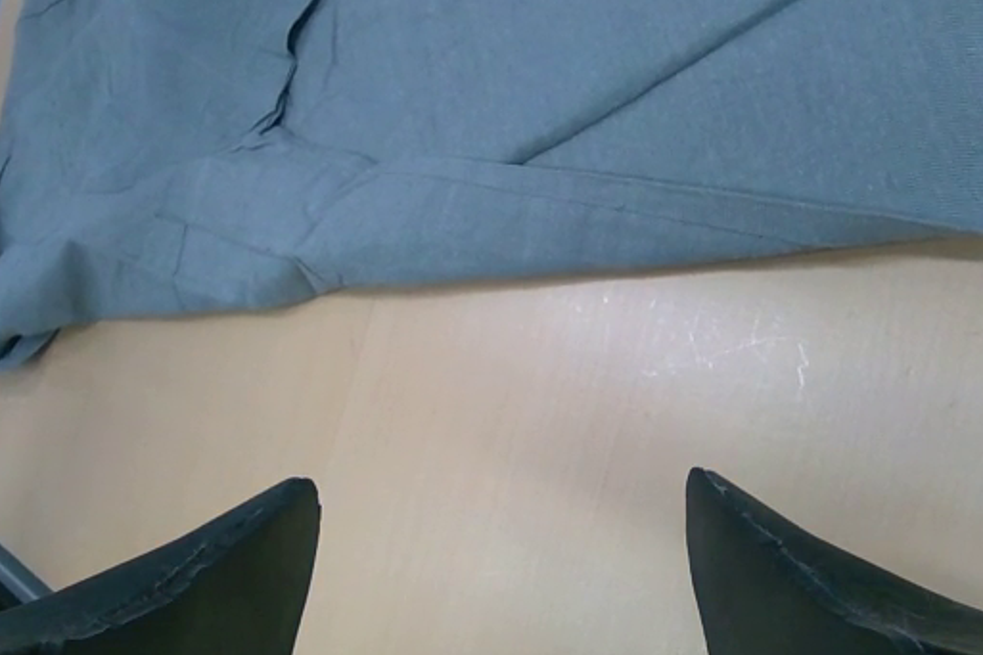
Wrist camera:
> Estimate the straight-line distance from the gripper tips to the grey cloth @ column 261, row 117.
337 mm
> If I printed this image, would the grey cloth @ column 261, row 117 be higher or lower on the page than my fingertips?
higher
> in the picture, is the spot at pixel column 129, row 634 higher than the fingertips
no
